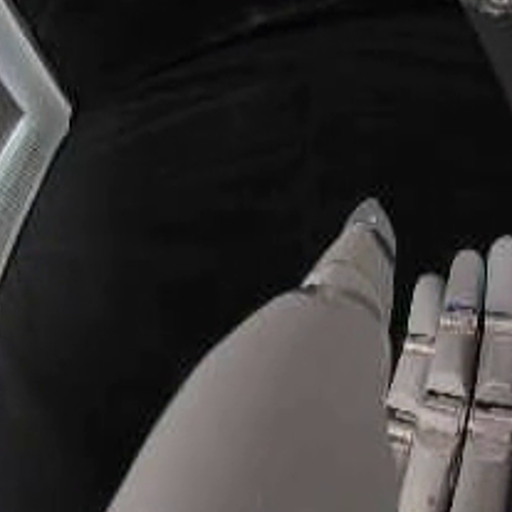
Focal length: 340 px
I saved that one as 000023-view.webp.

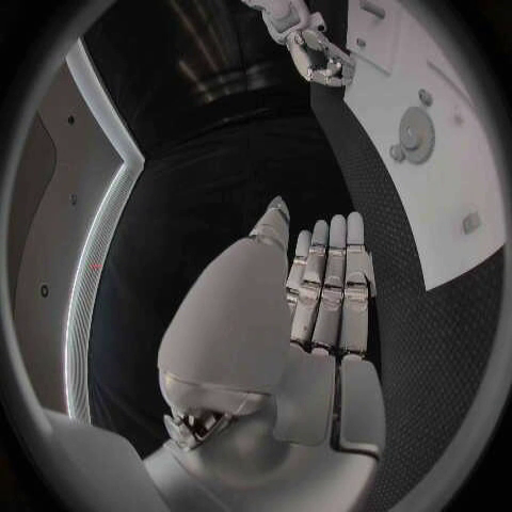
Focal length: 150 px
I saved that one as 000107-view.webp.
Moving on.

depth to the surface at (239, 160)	40.6in
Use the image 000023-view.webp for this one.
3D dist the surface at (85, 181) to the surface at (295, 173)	41.7in
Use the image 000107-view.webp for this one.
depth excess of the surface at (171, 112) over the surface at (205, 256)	12.9in
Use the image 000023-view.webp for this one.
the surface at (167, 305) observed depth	36.7in
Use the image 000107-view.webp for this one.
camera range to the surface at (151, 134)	48.1in
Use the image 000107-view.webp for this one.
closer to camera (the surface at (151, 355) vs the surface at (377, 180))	The surface at (377, 180)
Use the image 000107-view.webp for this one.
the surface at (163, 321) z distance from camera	27.5in
